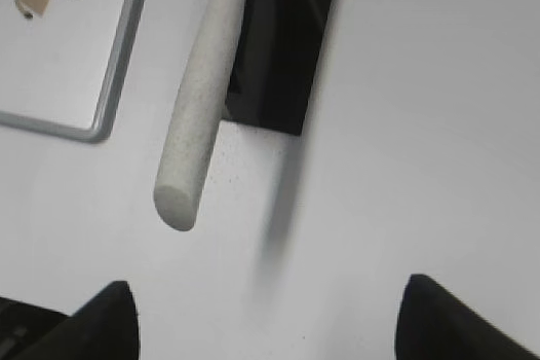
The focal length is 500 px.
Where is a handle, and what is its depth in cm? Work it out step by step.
Position in the image: (202, 91)
Edges: (176, 99), (222, 110)
Apparent size = √((222 - 176)² + (110 - 99)²) = 47 px
Real size ≈ 2.0 cm
Depth = focal length · real size / apparent size = 500 · 2.0 / 47 = 21.3 cm
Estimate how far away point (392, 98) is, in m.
0.36
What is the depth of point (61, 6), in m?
0.37
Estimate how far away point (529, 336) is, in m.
0.34
